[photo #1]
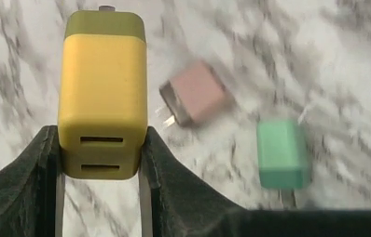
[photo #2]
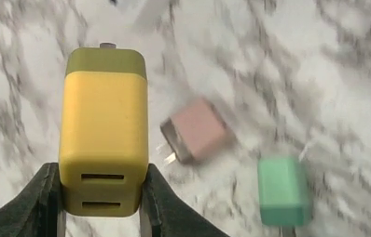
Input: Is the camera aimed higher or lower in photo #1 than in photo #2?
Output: Lower
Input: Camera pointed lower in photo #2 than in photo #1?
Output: No
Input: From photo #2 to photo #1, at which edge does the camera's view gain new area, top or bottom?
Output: Bottom
